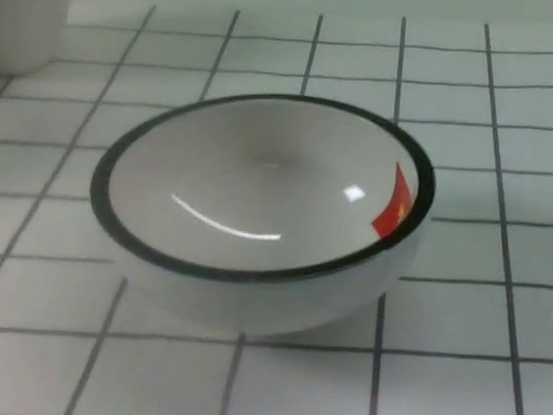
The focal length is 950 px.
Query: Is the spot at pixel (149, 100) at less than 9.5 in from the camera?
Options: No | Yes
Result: No
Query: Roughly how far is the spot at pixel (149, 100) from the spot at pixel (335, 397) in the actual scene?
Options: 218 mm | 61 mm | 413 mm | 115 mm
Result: 218 mm
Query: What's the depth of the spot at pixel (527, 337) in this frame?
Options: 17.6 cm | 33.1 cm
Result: 33.1 cm
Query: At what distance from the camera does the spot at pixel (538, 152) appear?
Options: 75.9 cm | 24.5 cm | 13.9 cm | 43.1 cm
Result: 43.1 cm
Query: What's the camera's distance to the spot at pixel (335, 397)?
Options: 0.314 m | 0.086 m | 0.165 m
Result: 0.314 m
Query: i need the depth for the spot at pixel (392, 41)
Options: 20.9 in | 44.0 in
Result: 20.9 in
